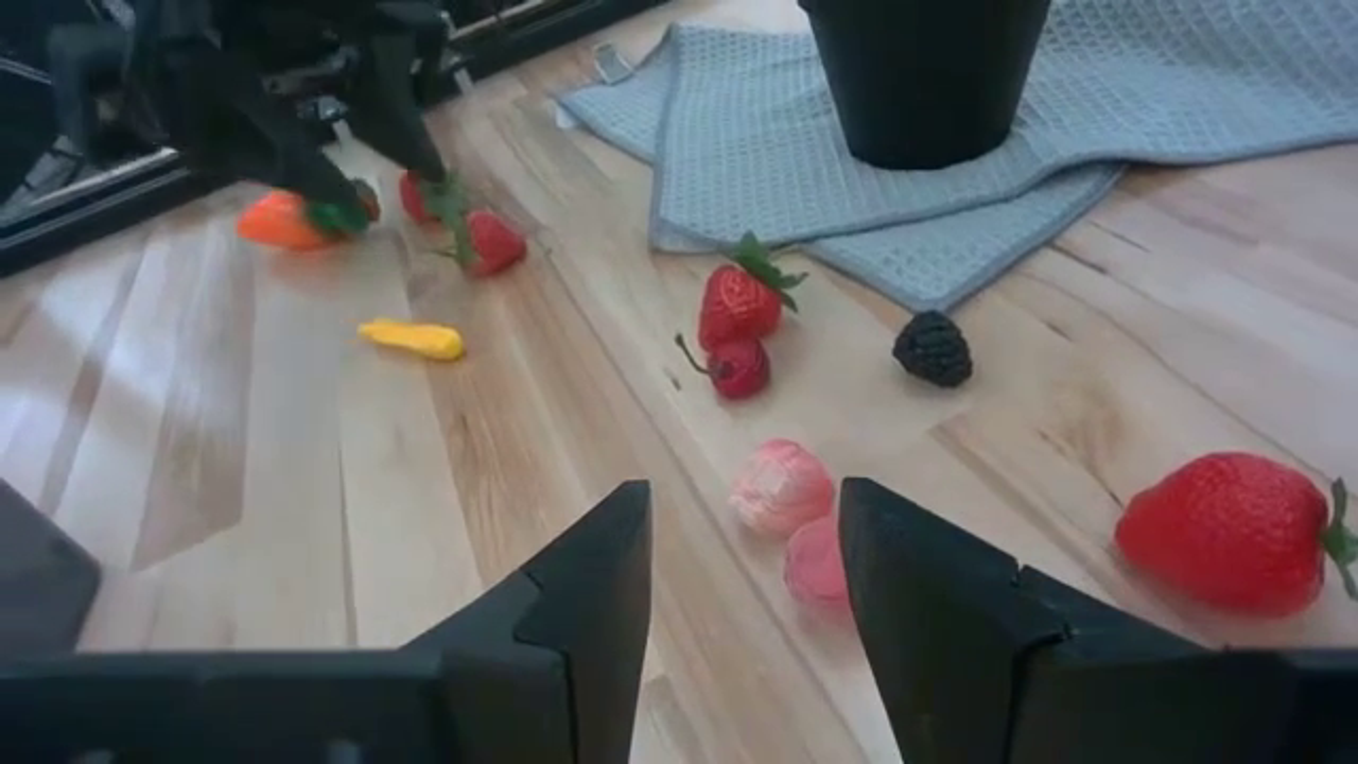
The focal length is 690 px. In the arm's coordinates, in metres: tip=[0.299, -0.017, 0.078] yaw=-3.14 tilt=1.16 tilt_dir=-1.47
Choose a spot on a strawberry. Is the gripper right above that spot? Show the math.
Strawberry: at (1223, 531)
Where the gripper would land: (802, 724)
Error right in the picture ≈ 0.104 m
Error up in the picture ≈ 0.026 m
Picture right, in the arm's axes = (cos(yaw), sin(yaw)) = (cos(-3.14), sin(-3.14)) = (-1.000, -0.002)
Picture up, in the arm's axes = (-sin(yaw), cos(yaw)) = (0.002, -1.000)
Move = error right * picture right + error up * picture up = 0.104 * (-1.000, -0.002) + 0.026 * (0.002, -1.000) = (-0.104, -0.026) m
New position = tip + move = (0.299, -0.017) + (-0.104, -0.026) = (0.195, -0.043) m
Length of the move = sqrt((-0.104)^2 + (-0.026)^2) = 0.107 m
Lined up (within 0.02 m)? 0.107 >= 0.02, so no
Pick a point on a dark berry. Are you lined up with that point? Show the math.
Dark berry: at (930, 351)
Where the gripper would land: (802, 724)
Error right in the picture ≈ 0.058 m
Error up in the picture ≈ 0.111 m
Picture right, in the arm's axes = (cos(yaw), sin(yaw)) = (cos(-3.14), sin(-3.14)) = (-1.000, -0.002)
Picture up, in the arm's axes = (-sin(yaw), cos(yaw)) = (0.002, -1.000)
Move = error right * picture right + error up * picture up = 0.058 * (-1.000, -0.002) + 0.111 * (0.002, -1.000) = (-0.058, -0.111) m
New position = tip + move = (0.299, -0.017) + (-0.058, -0.111) = (0.241, -0.128) m
Length of the move = sqrt((-0.058)^2 + (-0.111)^2) = 0.125 m
Lined up (within 0.02 m)? 0.125 >= 0.02, so no
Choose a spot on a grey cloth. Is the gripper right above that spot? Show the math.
Grey cloth: at (1172, 81)
Where the gripper would land: (802, 724)
Error right in the picture ≈ 0.210 m
Error up in the picture ≈ 0.272 m
Picture right, in the arm's axes = (cos(yaw), sin(yaw)) = (cos(-3.14), sin(-3.14)) = (-1.000, -0.002)
Picture up, in the arm's axes = (-sin(yaw), cos(yaw)) = (0.002, -1.000)
Move = error right * picture right + error up * picture up = 0.210 * (-1.000, -0.002) + 0.272 * (0.002, -1.000) = (-0.209, -0.272) m
New position = tip + move = (0.299, -0.017) + (-0.209, -0.272) = (0.090, -0.289) m
Length of the move = sqrt((-0.209)^2 + (-0.272)^2) = 0.343 m
Lined up (within 0.02 m)? 0.343 >= 0.02, so no
